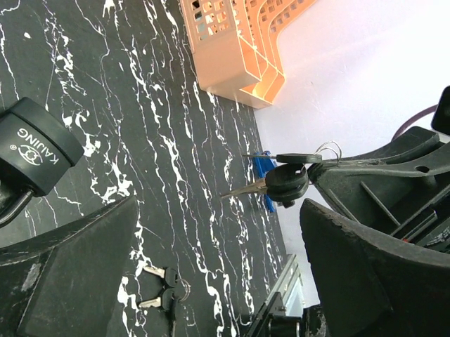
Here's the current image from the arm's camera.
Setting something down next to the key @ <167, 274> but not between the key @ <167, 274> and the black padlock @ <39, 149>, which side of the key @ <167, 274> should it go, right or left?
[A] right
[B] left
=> [A] right
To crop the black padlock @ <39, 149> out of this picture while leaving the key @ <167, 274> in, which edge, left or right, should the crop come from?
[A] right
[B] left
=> [B] left
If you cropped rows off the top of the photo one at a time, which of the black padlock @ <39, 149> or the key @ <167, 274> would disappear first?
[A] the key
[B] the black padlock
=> [B] the black padlock
